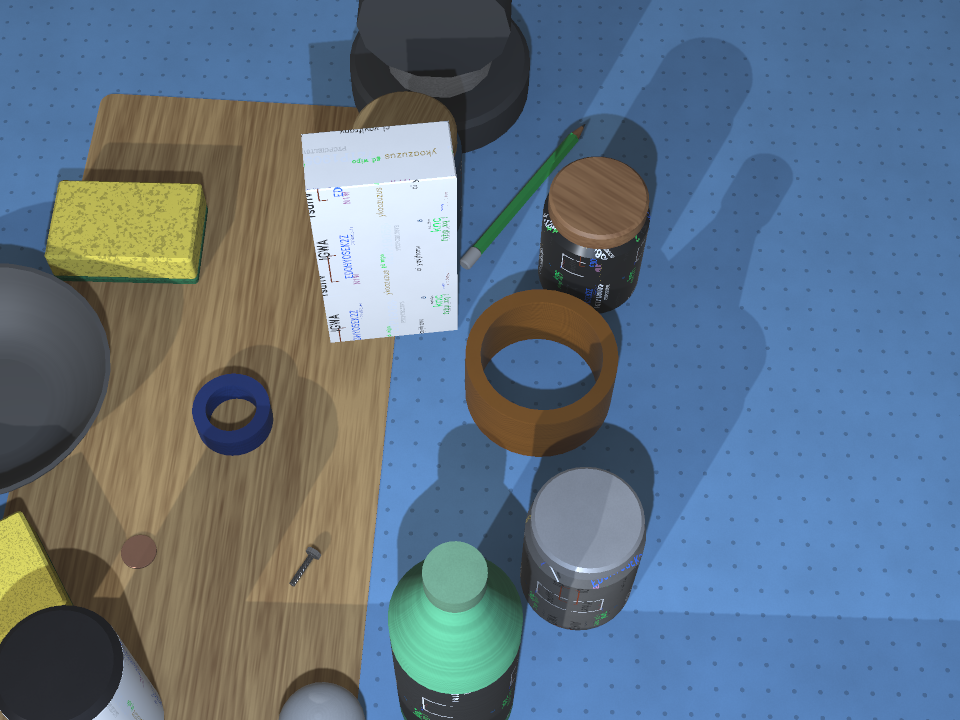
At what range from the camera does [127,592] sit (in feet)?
2.85

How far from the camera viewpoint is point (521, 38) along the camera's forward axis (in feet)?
3.38

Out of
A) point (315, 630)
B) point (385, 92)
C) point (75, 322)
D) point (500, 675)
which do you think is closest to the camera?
point (500, 675)

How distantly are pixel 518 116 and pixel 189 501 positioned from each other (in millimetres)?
361

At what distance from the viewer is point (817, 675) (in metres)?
0.85

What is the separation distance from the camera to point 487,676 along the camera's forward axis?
0.70m

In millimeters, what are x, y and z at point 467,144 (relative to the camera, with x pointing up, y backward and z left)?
(151, -1011, 9)

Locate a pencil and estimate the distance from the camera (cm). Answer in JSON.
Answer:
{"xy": [520, 199], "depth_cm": 99.6}

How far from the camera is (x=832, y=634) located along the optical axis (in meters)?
0.86

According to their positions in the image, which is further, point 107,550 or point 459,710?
point 107,550

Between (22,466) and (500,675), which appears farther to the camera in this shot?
(22,466)

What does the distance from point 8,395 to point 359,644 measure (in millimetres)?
282

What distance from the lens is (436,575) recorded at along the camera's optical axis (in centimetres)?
65.7

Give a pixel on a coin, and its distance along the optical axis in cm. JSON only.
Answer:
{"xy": [138, 551], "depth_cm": 87.8}

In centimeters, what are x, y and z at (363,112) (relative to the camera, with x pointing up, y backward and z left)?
(15.7, -91.5, 7.4)

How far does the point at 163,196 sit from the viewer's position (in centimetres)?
96.6

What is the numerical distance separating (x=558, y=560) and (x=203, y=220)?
14.52 inches

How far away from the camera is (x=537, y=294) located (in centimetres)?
91.4

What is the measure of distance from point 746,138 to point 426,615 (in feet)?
1.64
